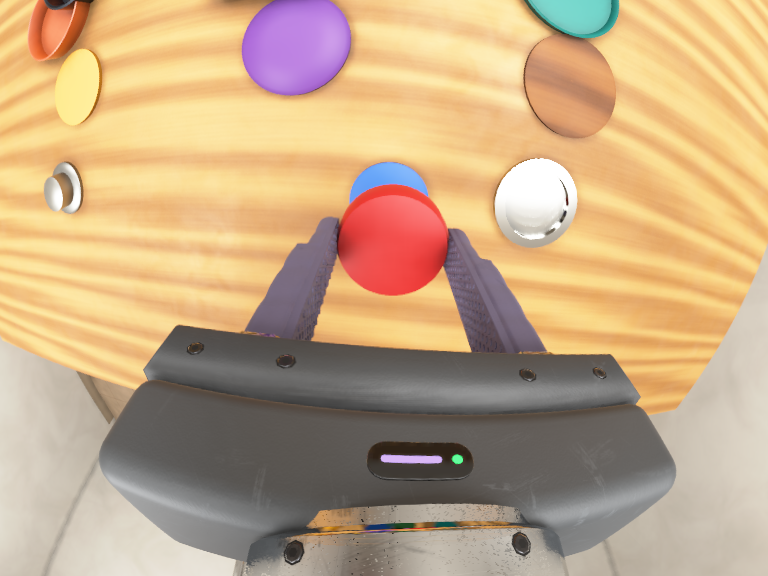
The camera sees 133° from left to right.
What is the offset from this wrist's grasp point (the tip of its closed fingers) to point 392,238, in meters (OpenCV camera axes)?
(0.000, 0.002, -0.021)

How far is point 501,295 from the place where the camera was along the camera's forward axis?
130 millimetres

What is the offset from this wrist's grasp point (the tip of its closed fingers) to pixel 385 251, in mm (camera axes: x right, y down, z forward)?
(-4, 9, -16)

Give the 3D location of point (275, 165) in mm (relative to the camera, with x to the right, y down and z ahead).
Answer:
(-97, -109, 270)

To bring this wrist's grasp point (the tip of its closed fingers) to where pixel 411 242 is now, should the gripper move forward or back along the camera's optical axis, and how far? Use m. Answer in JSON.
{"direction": "back", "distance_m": 0.019}

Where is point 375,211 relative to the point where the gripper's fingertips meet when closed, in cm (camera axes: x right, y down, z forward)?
(-1.0, -1.2, -2.8)

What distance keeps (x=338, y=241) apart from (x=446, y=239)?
0.063 metres

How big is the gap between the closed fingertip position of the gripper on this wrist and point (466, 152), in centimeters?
12.4

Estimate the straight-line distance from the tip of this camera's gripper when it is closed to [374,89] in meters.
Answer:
0.137

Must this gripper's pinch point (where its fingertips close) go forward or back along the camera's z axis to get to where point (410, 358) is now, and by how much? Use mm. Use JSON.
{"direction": "back", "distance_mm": 128}

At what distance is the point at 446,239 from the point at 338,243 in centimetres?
6.3

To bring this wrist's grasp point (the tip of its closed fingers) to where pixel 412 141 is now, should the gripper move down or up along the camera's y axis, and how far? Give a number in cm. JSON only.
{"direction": "up", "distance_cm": 9.4}

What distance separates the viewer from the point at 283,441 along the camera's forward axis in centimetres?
5.3

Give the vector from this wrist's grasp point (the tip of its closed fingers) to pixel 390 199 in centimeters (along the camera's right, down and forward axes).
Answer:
(-0.1, -1.8, -3.0)

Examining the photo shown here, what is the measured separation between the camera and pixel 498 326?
0.112m

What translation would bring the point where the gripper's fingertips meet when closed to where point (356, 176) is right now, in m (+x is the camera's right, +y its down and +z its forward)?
(-0.029, -0.067, 0.070)

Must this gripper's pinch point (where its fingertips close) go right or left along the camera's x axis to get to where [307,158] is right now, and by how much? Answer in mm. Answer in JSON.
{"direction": "left", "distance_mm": 72}

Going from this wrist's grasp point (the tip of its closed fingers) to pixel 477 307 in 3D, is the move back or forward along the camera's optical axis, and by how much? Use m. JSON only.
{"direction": "back", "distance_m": 0.075}

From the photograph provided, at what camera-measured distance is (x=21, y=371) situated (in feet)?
3.560

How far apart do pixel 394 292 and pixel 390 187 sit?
0.211 ft
